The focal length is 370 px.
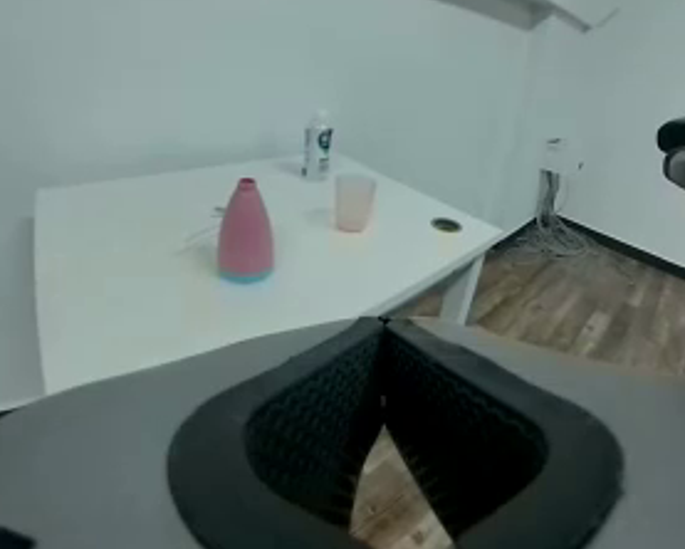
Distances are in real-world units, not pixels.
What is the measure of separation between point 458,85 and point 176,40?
1.18 metres

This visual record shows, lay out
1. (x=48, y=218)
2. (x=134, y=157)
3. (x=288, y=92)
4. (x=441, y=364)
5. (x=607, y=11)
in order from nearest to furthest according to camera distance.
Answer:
(x=441, y=364) < (x=48, y=218) < (x=134, y=157) < (x=288, y=92) < (x=607, y=11)

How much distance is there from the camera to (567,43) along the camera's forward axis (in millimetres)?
1721

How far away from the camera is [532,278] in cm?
200.8

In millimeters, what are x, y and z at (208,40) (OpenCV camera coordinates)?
(-347, -545, 767)

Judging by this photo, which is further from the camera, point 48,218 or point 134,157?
point 134,157

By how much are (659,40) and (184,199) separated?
2710 mm

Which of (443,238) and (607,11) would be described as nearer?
(443,238)

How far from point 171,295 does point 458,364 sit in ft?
1.65

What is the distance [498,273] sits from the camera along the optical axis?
6.698 ft

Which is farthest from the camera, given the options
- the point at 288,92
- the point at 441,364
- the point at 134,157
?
the point at 288,92

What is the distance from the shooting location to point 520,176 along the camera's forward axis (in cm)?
210.3

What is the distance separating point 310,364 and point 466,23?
1.65m

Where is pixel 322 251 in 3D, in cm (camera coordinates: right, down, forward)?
(-3.5, -4.0, 66.8)

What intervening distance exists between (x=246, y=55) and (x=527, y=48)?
5.397ft

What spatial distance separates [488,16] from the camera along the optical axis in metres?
1.31

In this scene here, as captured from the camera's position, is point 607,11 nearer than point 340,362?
No

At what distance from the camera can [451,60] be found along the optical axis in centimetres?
130.7

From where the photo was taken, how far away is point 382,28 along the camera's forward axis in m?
1.03

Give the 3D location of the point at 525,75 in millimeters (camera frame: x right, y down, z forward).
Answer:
(1036, -1060, 1717)

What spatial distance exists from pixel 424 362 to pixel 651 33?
109.25 inches

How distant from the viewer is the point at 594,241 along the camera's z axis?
238.0cm

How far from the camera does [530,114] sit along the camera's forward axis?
6.101 ft
